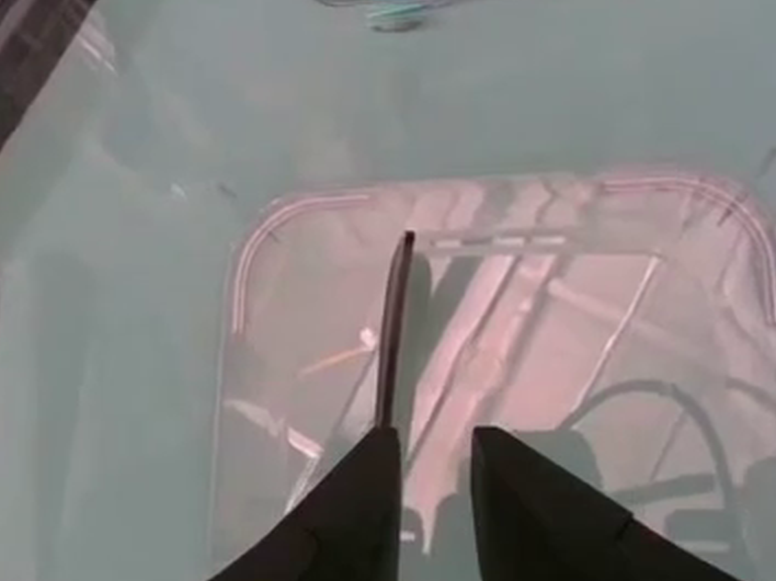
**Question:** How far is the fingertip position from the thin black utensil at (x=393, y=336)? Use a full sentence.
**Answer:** The thin black utensil at (x=393, y=336) lies roughly 3.3 inches from the fingertips.

